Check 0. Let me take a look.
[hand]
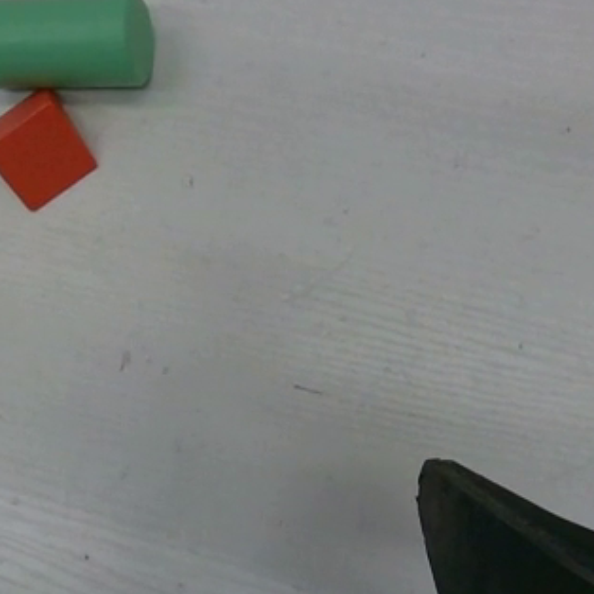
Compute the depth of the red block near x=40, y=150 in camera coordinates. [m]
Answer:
0.249
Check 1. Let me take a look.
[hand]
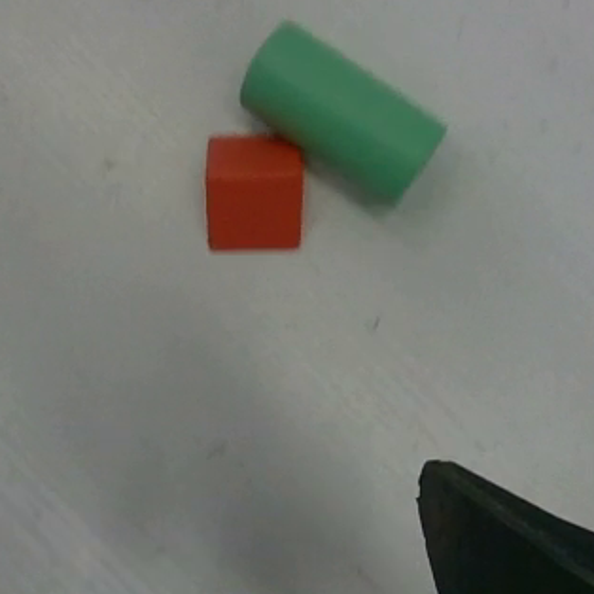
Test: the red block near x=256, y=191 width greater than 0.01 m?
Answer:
Yes
